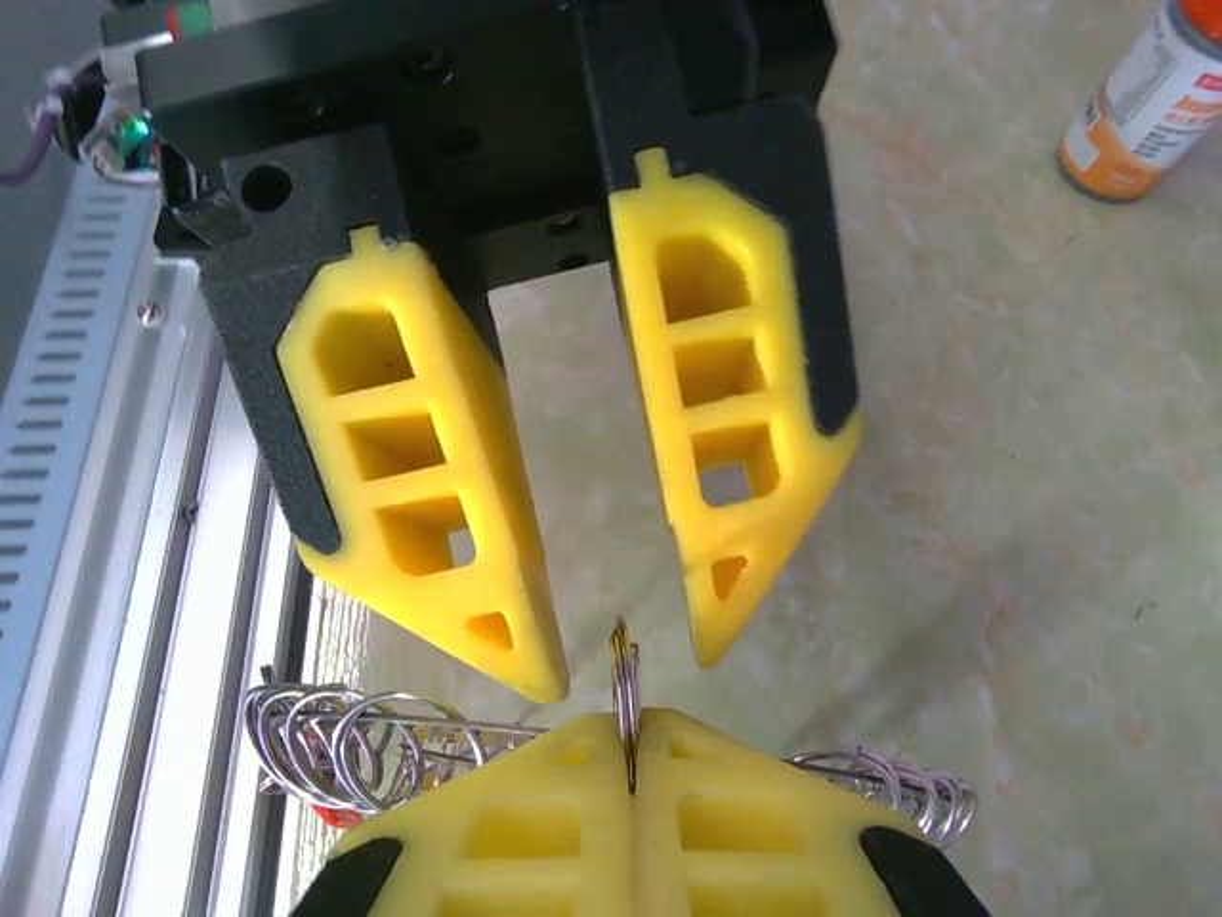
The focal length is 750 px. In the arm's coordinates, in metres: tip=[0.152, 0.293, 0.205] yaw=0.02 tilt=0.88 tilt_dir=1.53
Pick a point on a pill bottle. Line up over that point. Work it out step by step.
Pill bottle: pixel (1159, 100)
Where the gripper would land: (590, 795)
Offset right in the image: about 0.258 m
Offset up in the image: about 0.283 m
Image right, in the arm's axes = (cos(yaw), sin(yaw)) = (cos(0.02), sin(0.02)) = (1.000, 0.020)
Image up, in the arm's axes = (-sin(yaw), cos(yaw)) = (-0.020, 1.000)
Move = offset right * image right + offset up * image up = 0.258 * (1.000, 0.020) + 0.283 * (-0.020, 1.000) = (0.252, 0.288) m
Target = tip + move = (0.152, 0.293) + (0.252, 0.288) = (0.404, 0.581) m
Distance to move = sqrt(0.252^2 + 0.288^2) = 0.383 m
Lined up to begin with (within 0.02 m)? 0.383 >= 0.02, so no
